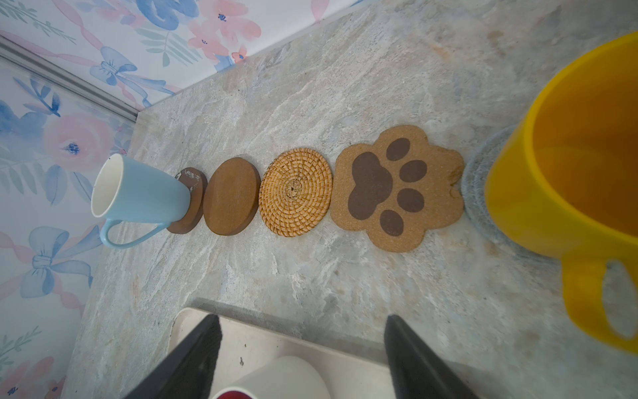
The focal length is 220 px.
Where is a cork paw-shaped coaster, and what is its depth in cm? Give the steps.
Position in the image: (395, 196)
Edges: (396, 251), (397, 126)
Size in pixels = √((397 - 396)² + (251 - 126)²) = 125 px
Real size ≈ 11.8 cm
Distance = focal length × real size / size in pixels = 220 × 11.8 / 125 = 20.8 cm
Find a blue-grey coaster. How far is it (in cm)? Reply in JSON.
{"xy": [481, 161], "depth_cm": 18.6}
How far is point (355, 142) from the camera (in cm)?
25.6
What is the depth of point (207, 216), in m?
0.340
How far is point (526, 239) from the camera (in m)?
0.135
